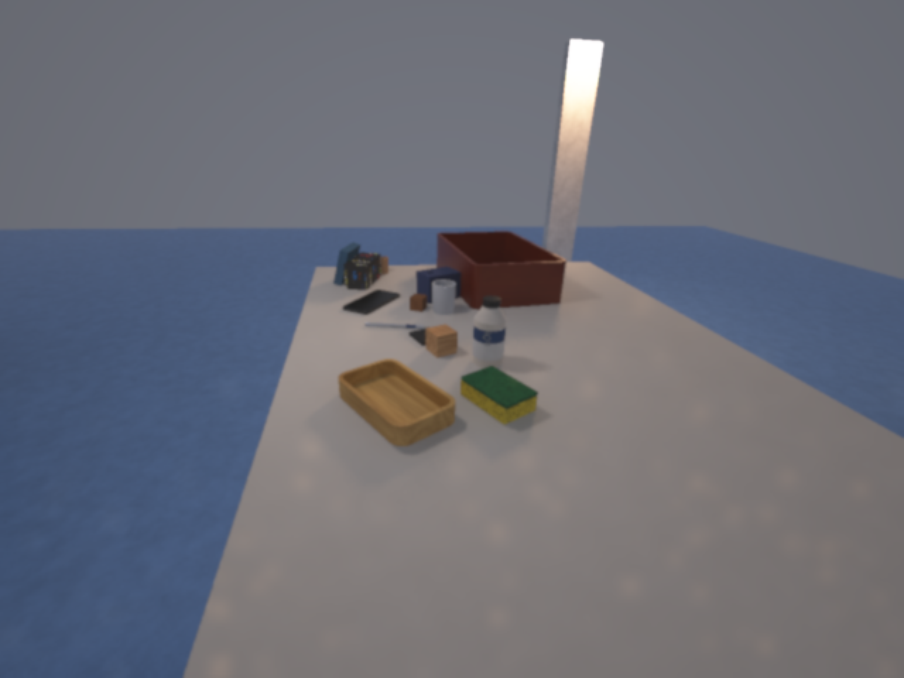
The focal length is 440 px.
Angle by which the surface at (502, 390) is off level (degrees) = 0
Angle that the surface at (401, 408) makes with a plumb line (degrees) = 90
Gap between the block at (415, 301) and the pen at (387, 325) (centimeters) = 9.1
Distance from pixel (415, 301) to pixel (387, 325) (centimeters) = 11.4
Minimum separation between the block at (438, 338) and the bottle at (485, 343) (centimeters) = 3.3
